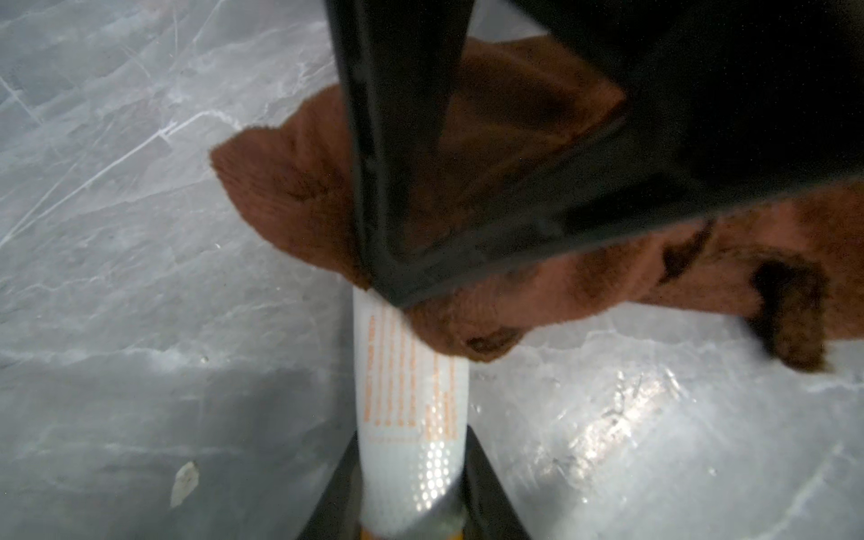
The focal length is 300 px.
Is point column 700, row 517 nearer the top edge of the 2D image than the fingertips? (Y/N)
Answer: N.
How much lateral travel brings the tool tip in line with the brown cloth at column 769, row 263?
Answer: 11.0 cm right.
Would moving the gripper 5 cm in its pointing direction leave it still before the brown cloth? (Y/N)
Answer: N.
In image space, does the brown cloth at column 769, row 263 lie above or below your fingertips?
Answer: Above.
